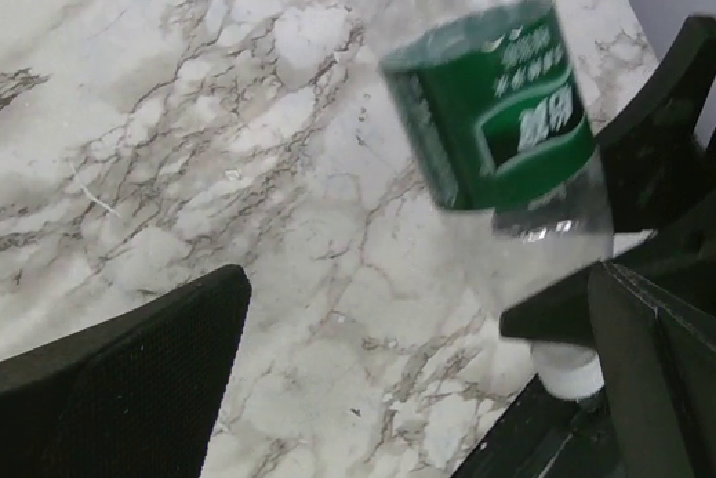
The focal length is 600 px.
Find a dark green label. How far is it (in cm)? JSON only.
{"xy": [486, 100], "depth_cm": 18.6}
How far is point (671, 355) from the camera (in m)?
0.099
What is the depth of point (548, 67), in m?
0.191
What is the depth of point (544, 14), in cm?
18.9
